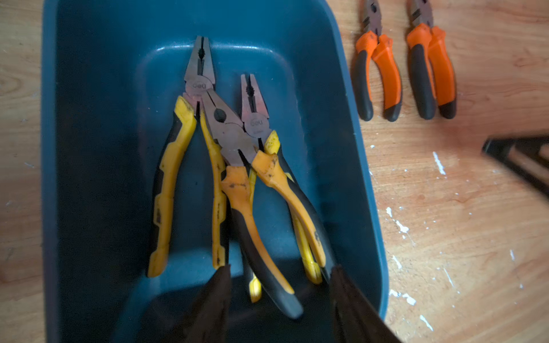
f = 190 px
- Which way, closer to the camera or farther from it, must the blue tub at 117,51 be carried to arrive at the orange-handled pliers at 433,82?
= farther
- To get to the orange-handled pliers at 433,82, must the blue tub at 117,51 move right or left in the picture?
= right
